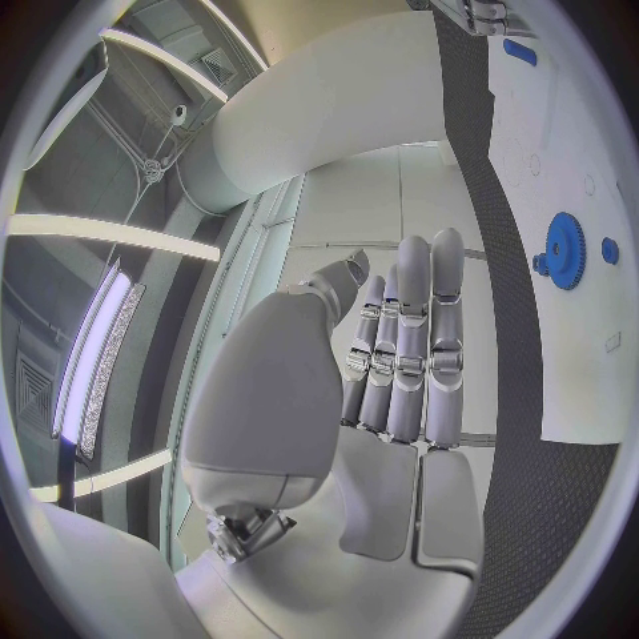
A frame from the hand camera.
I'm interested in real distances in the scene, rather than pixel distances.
dist the spot at pixel 168,218 to the spot at pixel 341,189 - 5.3 ft.
camera range to the spot at pixel 165,224 - 4.0 ft.
the spot at pixel 164,278 distance from viewpoint - 4.1 ft.
